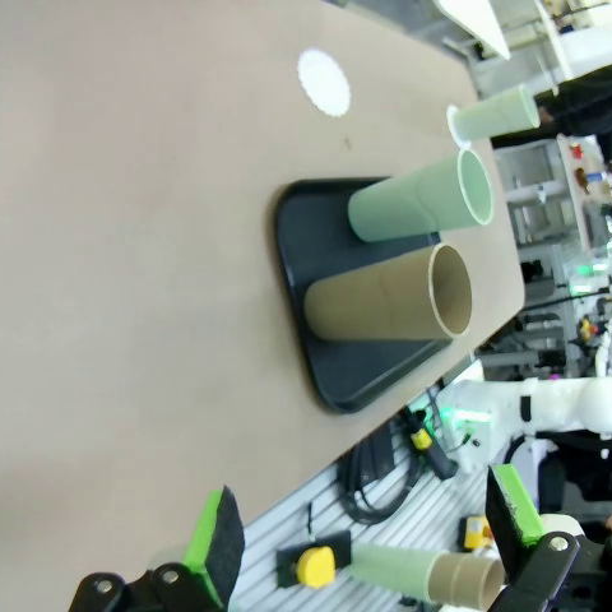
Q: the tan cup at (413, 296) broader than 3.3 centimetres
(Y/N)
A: Y
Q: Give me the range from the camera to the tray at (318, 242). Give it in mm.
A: Maybe 515 millimetres.
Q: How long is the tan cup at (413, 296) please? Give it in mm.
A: About 167 millimetres, I think.
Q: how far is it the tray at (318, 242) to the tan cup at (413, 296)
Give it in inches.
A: Around 7 inches, point to point.
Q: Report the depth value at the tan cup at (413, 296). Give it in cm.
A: Close to 38 centimetres.
